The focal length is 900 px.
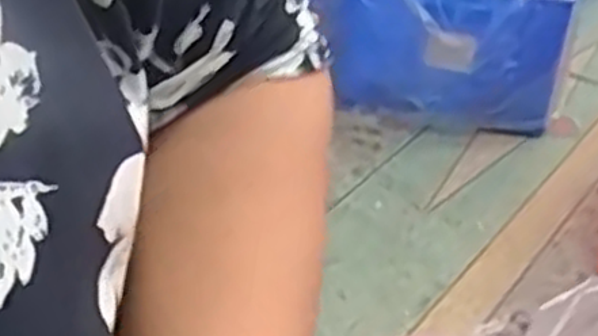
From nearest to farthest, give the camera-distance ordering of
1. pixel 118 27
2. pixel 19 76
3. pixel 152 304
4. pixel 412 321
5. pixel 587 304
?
pixel 19 76, pixel 118 27, pixel 152 304, pixel 587 304, pixel 412 321

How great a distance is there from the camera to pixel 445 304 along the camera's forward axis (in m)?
1.295

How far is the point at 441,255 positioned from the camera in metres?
1.397

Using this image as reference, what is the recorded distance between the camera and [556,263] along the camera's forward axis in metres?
1.409

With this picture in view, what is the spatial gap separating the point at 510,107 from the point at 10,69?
1.419 metres

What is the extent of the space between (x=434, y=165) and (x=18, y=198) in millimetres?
1374

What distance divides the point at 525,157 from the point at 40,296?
146.7cm

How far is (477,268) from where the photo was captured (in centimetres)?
135.4

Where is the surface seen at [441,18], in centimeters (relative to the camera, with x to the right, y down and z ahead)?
(23.9, -25.2, 149.1)

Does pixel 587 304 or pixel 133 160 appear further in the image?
pixel 587 304

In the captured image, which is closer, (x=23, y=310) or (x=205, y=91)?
(x=23, y=310)

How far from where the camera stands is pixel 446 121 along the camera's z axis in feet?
5.163

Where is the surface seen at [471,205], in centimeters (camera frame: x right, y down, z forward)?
(29.7, 6.5, 154.3)

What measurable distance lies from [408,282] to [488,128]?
412 mm

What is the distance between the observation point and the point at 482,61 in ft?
5.129

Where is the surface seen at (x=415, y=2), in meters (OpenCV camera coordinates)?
(0.194, -0.277, 1.480)

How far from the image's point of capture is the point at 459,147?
5.221 ft

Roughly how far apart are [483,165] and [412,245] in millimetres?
297

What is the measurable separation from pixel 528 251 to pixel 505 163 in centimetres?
30.4

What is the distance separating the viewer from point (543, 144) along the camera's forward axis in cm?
163.8

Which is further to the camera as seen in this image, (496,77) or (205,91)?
(496,77)

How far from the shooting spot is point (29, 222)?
22.9 cm

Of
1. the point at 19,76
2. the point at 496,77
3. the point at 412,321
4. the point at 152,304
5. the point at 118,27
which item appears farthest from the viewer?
the point at 496,77
